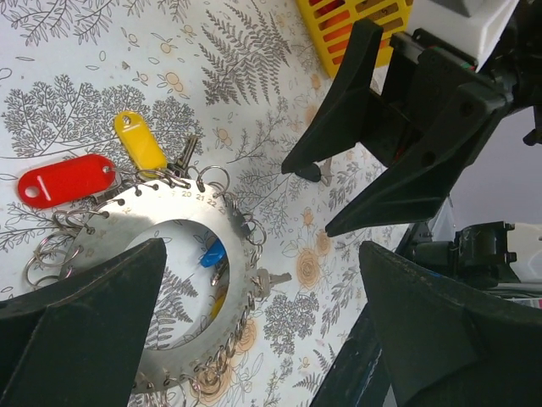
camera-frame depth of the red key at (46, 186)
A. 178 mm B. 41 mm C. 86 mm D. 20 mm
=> A. 178 mm
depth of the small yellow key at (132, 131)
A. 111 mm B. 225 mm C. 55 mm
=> B. 225 mm
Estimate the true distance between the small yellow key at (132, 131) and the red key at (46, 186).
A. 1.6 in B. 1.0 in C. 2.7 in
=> C. 2.7 in
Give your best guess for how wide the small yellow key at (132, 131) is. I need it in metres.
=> 0.021 m
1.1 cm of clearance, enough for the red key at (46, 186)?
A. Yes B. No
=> B. No
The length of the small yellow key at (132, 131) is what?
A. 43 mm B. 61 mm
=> A. 43 mm
